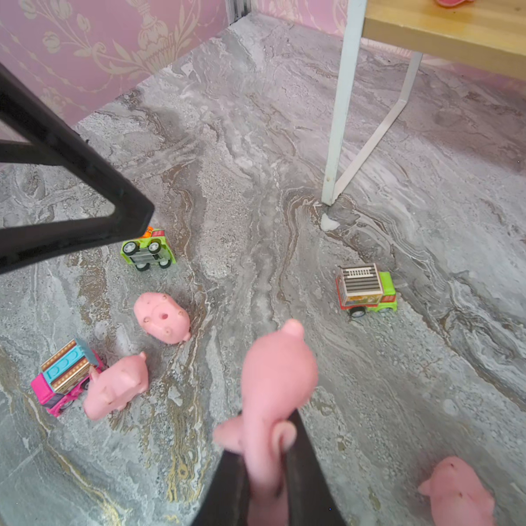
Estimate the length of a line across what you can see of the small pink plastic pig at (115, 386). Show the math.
True span: about 3.2 cm
Edge pixels: (109, 367), (122, 408)
Apparent span = sqrt((122 - 109)^2 + (408 - 367)^2) = 43 px
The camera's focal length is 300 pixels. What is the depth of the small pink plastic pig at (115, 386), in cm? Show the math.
Distance = focal length * true span / apparent span = 300 * 3.2 / 43 = 22.3 cm
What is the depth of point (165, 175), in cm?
35.9
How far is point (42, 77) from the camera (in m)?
0.43
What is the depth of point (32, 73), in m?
0.42
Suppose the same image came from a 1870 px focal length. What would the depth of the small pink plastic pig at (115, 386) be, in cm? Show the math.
Distance = focal length * true span / apparent span = 1870 * 3.2 / 43 = 139.2 cm
